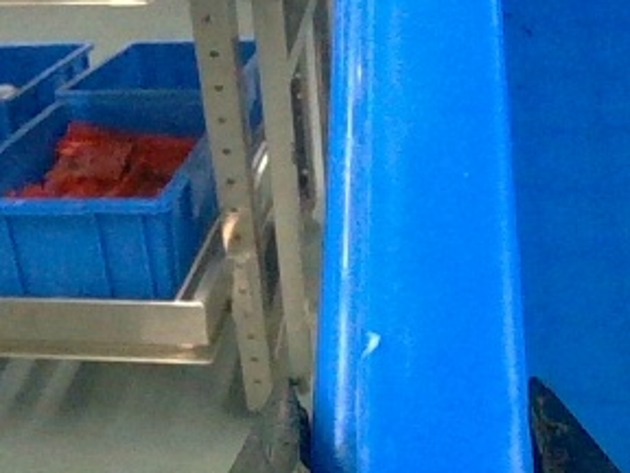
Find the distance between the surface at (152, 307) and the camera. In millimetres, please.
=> 1244 millimetres
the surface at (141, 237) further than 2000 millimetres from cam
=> no
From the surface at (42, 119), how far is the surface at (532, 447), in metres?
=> 1.607 metres
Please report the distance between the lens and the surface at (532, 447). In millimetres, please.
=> 79 millimetres
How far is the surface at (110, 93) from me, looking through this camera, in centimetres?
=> 164.6 centimetres
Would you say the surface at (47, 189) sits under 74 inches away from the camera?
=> yes
